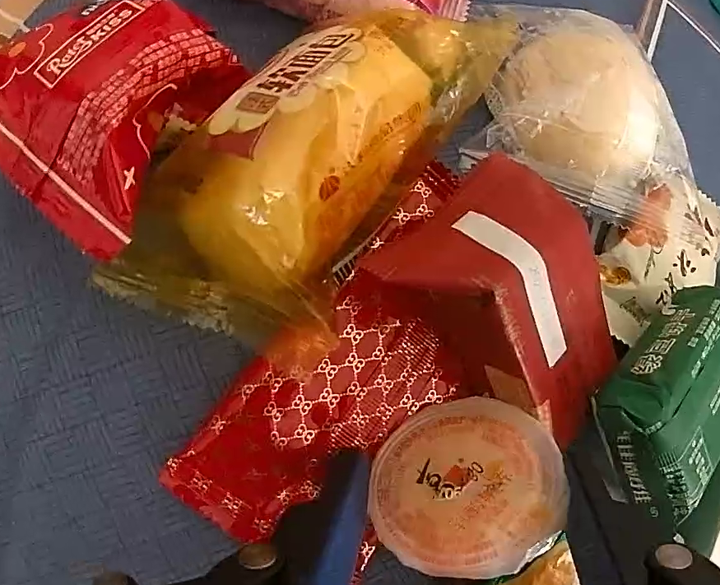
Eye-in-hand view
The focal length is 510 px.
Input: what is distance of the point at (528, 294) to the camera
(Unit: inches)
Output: approx. 4 inches
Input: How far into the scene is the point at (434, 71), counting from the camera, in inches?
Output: approx. 5 inches
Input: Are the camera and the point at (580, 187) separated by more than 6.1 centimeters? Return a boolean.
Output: true
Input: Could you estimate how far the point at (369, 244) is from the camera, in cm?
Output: approx. 13 centimeters
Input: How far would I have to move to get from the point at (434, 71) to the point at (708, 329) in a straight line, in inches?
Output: approx. 4 inches
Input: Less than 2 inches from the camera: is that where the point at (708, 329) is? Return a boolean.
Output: false
